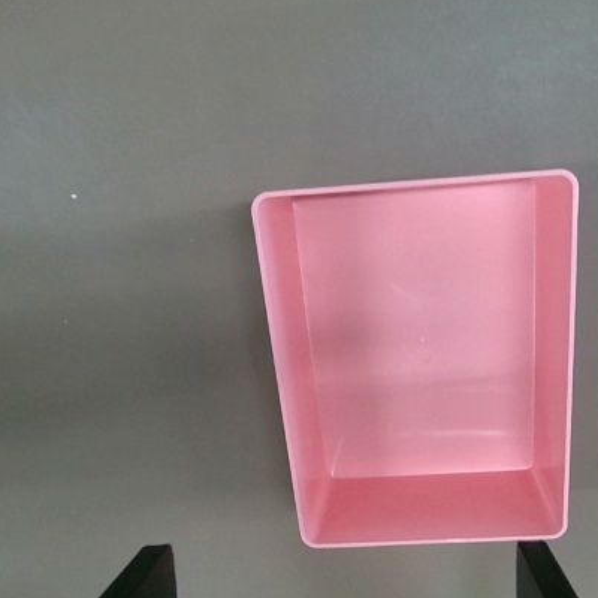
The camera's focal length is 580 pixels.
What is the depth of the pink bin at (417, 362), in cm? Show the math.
Actual size ~ 32.6 cm
Opposite edges: (414, 183), (442, 541)
Apparent size = sqrt((442 - 414)**2 + (541 - 183)**2) = 359 px
Distance from the camera = focal length * actual size / apparent size = 580 * 32.6 / 359 = 52.7 cm
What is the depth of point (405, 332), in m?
0.56
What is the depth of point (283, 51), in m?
0.48
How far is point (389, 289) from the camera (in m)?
0.55
